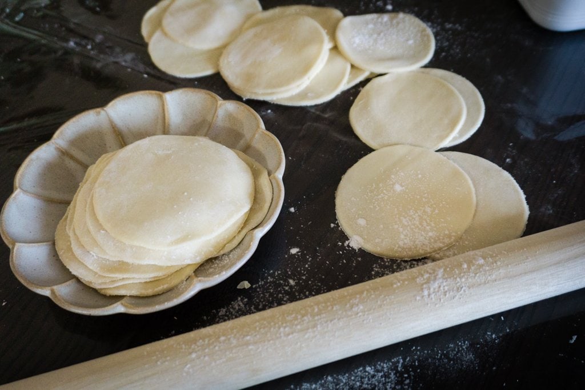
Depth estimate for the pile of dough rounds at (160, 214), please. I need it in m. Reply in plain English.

Approximately 0.403 m.

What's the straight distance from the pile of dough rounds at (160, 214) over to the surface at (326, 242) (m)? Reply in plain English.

Around 0.105 m, point to point.

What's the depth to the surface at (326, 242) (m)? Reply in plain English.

The surface at (326, 242) sits about 0.453 m away.

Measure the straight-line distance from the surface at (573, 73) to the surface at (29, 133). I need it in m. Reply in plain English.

I get 0.386 m.

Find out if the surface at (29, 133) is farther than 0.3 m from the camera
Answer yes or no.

Yes.

